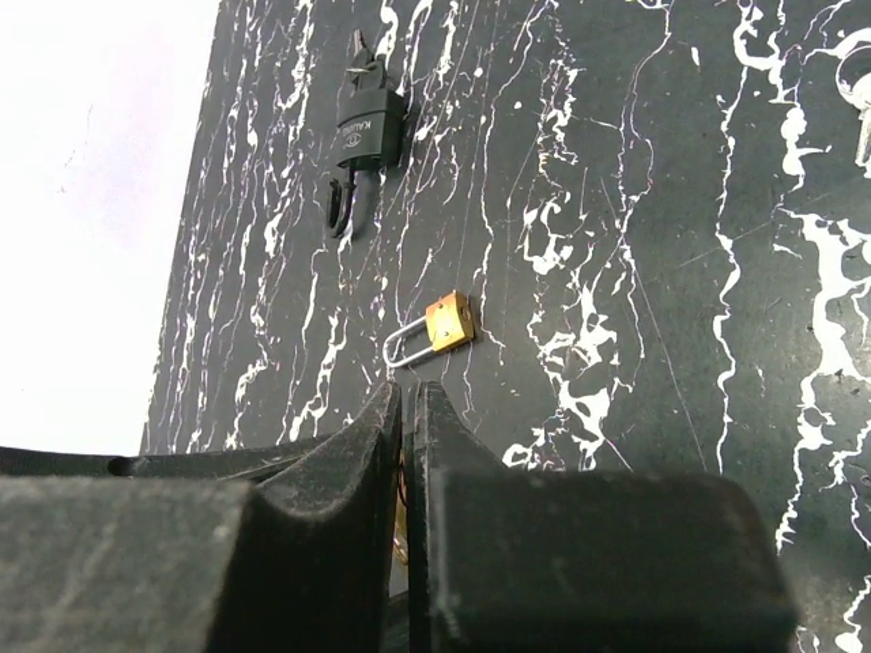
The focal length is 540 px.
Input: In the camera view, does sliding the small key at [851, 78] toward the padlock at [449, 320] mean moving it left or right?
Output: left
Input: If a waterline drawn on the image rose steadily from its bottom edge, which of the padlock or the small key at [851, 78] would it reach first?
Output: the padlock
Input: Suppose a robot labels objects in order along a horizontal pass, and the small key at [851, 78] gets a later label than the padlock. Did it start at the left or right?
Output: left
